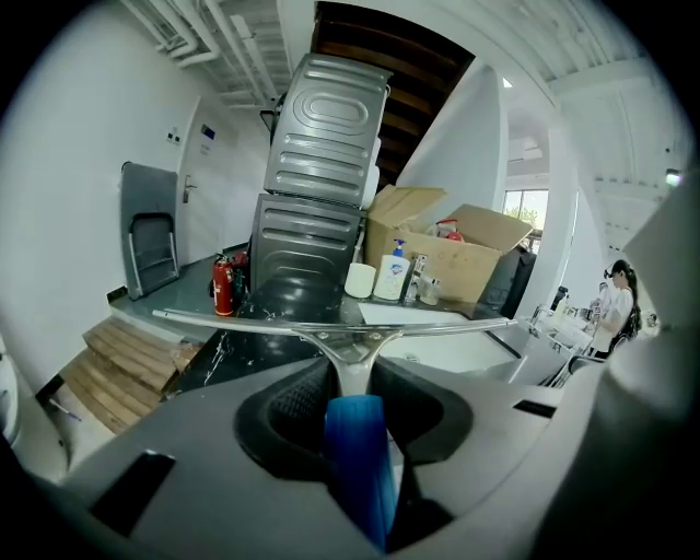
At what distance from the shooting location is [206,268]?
1.812m

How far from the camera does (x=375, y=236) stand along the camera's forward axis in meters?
0.760

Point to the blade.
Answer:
[327, 325]

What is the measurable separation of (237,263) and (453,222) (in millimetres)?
1490

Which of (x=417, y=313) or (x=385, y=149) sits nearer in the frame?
(x=417, y=313)

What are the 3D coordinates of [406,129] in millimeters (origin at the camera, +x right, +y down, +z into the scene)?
(609, -1641, 1391)

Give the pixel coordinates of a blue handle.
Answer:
[358, 451]

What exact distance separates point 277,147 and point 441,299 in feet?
3.396

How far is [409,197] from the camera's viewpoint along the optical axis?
2.319 feet

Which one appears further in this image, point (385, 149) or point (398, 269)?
point (385, 149)

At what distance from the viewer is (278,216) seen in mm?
729

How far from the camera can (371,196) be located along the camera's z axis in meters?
0.814

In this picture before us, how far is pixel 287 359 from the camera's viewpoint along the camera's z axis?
22.7 centimetres

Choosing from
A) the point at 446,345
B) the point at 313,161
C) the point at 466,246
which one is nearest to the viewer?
the point at 446,345

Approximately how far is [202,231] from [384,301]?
2.726m

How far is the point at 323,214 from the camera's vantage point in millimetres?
759

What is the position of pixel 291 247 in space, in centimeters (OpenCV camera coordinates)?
(-29.3, -15.7, 78.7)

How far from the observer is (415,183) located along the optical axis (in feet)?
6.157

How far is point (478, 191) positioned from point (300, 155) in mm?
1191
